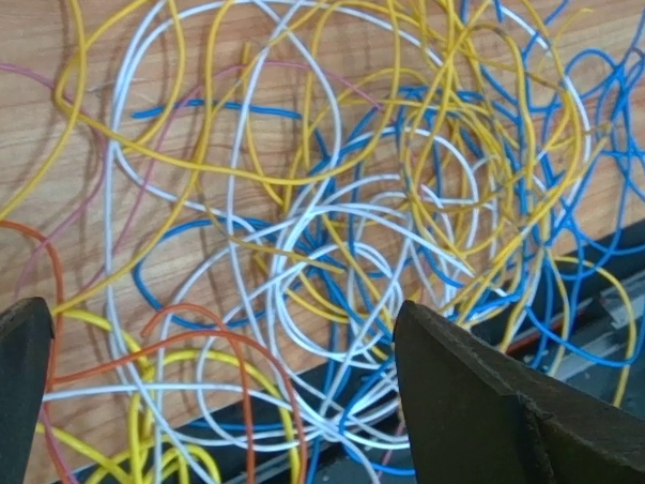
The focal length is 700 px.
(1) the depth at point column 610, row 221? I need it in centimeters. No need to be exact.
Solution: 37cm
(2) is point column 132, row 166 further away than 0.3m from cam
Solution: Nope
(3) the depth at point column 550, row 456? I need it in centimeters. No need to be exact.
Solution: 8cm
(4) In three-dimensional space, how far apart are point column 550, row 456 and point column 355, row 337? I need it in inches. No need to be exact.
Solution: 7in
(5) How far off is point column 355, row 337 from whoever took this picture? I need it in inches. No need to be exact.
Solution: 10in
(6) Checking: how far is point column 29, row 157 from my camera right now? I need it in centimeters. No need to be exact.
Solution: 20cm
